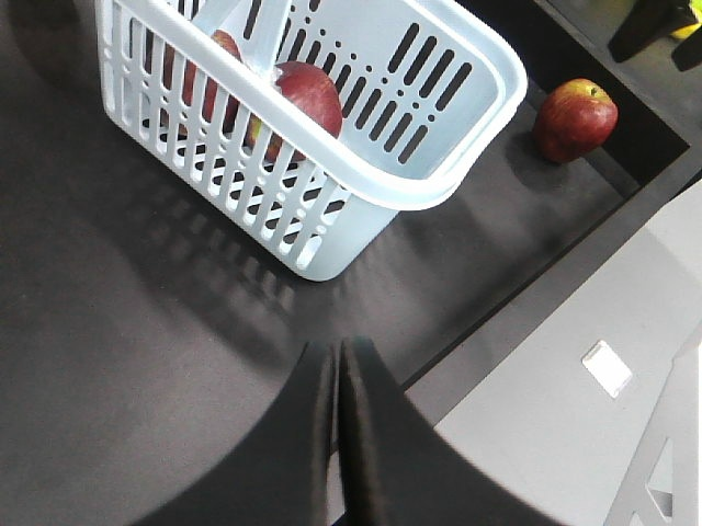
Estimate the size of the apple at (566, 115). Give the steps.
Physical span ≈ 7.1 cm
Opposite edges: (547, 96), (597, 146)
Span in the image = √((597 - 547)² + (146 - 96)²) = 71 px
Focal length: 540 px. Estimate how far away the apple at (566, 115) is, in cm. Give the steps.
Depth = focal length × physical span / span in the image = 540 × 7.1 / 71 = 54.0 cm
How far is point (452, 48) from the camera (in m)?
0.39
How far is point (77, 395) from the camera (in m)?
0.30
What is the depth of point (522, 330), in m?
0.36
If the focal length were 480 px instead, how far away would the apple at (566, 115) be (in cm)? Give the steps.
Depth = focal length × physical span / span in the image = 480 × 7.1 / 71 = 48.0 cm
